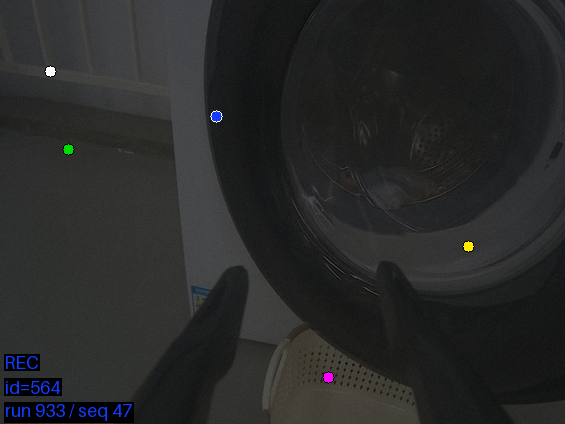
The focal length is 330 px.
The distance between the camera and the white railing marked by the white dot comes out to 49.6 inches.
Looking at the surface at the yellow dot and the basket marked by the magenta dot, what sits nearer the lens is the surface at the yellow dot.
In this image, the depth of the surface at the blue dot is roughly 16.7 inches.
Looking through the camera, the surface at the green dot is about 51.3 inches away.
